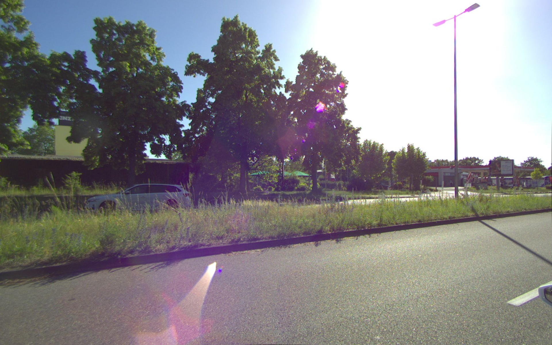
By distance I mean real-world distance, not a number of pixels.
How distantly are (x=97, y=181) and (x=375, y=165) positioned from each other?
3968cm

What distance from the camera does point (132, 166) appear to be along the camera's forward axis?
23.8 metres

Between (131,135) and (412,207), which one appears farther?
(131,135)

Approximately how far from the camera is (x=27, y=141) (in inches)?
893

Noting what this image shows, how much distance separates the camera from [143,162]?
2709 cm

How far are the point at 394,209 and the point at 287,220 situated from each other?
4.44m

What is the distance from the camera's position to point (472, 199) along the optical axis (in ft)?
47.2

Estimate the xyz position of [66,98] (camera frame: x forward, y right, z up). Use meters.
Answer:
(22.93, -17.14, 5.92)

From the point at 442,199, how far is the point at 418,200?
1.94 meters

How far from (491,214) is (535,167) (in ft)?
247

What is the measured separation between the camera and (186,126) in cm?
2865

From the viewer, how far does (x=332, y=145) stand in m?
28.9

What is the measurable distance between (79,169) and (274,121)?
20703 mm

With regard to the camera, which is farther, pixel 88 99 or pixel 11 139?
pixel 11 139

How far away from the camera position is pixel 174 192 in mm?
14176

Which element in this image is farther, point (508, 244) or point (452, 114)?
point (452, 114)

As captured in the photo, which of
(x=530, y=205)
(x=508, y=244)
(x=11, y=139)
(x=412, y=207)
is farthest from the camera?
(x=11, y=139)

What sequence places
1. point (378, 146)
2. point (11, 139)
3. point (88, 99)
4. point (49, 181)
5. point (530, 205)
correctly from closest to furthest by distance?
point (530, 205), point (88, 99), point (11, 139), point (49, 181), point (378, 146)

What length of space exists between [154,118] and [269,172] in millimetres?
21234

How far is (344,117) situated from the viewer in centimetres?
3539

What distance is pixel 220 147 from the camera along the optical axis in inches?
1109

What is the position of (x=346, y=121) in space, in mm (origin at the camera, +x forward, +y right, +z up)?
(35251, 8523, 6396)

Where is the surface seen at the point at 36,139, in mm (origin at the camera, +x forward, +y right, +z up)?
(75818, -64603, 9171)
